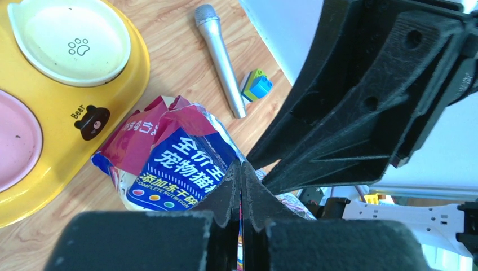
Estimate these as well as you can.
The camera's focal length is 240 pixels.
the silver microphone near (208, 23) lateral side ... left
